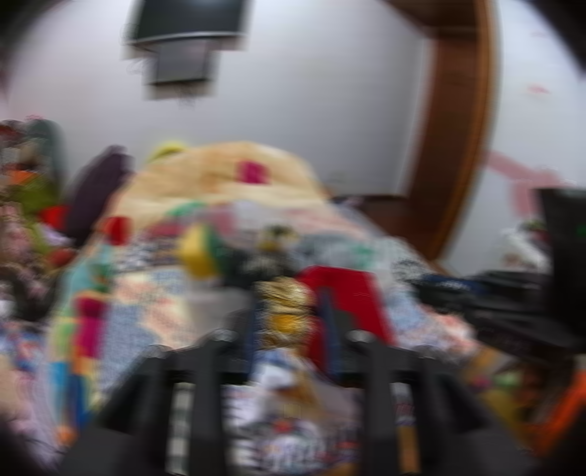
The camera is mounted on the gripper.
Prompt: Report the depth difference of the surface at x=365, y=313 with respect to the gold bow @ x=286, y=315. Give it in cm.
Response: 2.4 cm.

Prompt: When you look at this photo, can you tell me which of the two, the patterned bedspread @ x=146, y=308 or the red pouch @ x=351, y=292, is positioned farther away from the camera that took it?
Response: The patterned bedspread.

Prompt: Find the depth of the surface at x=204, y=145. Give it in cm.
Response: 134.1 cm.

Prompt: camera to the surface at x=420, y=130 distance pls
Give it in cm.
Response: 181.8 cm.

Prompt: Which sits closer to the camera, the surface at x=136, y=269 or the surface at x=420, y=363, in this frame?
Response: The surface at x=420, y=363.

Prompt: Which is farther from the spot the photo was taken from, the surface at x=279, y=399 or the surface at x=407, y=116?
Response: The surface at x=407, y=116.

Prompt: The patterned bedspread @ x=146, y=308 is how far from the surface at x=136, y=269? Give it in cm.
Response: 7.9 cm.

